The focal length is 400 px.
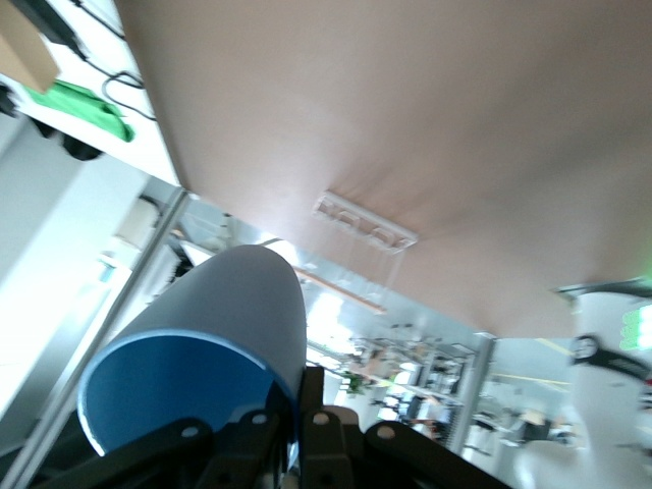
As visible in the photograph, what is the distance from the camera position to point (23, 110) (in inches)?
46.66

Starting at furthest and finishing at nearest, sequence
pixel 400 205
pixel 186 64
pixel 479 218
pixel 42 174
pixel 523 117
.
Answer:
pixel 42 174 → pixel 400 205 → pixel 479 218 → pixel 186 64 → pixel 523 117

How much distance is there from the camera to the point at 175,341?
197mm

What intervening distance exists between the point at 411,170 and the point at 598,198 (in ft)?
0.870

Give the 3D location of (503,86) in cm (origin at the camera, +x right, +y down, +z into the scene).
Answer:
(18.9, -17.3, 42.3)

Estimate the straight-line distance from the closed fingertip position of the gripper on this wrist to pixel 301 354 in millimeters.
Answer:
19

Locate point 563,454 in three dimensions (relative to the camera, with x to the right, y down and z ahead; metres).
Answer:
(0.418, 0.371, 0.694)

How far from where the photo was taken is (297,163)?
0.788 meters

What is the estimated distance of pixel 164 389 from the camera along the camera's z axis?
0.181m

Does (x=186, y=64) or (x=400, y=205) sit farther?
(x=400, y=205)

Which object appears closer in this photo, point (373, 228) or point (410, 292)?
point (373, 228)

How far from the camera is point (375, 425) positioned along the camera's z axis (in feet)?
0.372

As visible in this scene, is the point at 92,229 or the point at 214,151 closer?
the point at 214,151

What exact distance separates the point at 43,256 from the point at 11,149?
654 millimetres

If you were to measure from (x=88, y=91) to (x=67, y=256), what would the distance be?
224.9cm

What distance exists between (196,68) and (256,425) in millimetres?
647

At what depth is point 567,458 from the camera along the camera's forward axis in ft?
2.238

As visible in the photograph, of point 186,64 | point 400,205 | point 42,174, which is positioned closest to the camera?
point 186,64

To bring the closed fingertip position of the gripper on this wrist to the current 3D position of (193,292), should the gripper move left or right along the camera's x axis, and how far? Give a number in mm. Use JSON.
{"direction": "left", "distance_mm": 40}

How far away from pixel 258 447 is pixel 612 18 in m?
0.412

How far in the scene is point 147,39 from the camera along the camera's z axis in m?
0.610

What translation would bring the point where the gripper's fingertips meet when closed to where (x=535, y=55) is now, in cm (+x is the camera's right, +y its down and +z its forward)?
(21.1, -24.4, 21.4)

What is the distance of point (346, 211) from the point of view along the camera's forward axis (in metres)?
0.889

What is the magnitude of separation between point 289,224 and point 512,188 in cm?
69.8

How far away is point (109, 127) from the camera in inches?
39.42

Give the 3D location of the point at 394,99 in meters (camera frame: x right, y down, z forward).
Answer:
(0.086, -0.191, 0.511)

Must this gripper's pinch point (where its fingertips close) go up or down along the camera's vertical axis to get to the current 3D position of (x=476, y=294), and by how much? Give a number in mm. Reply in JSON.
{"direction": "down", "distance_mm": 72}
